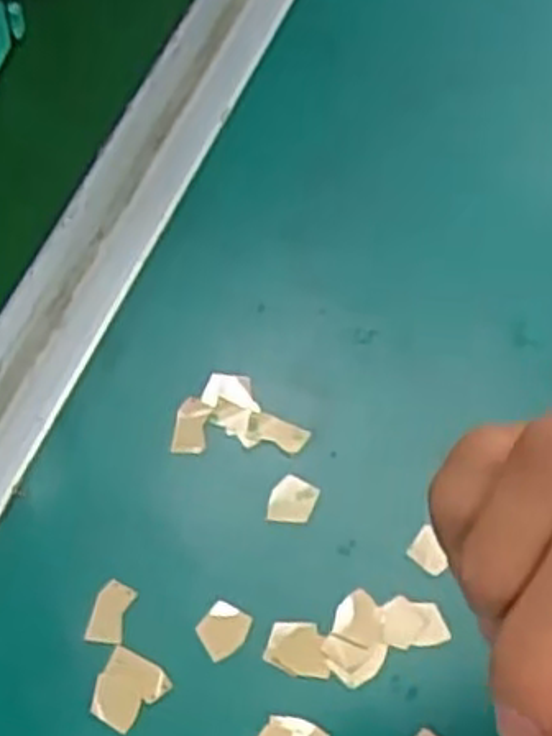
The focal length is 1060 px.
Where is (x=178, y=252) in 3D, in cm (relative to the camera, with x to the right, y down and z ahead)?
(-3.6, -4.1, 39.8)

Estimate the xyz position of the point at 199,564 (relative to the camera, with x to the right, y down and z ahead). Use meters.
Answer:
(-0.024, 0.062, 0.334)

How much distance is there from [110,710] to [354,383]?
0.14m

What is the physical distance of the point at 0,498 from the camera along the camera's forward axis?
13.47 inches

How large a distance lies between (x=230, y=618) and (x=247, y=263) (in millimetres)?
137

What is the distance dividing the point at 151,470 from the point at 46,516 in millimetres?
39

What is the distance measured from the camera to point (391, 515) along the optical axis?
349 mm

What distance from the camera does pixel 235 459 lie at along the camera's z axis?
35.7 centimetres

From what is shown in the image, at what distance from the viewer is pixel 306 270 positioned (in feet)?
1.33

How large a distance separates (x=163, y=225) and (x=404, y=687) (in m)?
0.19

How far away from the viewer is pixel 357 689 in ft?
1.04

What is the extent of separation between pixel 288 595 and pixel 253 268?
12.7cm

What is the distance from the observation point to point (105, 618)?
1.052 ft

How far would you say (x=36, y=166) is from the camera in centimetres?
50.2

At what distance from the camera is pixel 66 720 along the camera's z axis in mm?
303

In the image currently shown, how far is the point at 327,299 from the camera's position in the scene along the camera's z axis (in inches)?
15.50

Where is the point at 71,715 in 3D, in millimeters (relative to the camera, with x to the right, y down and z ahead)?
(-61, 104, 304)
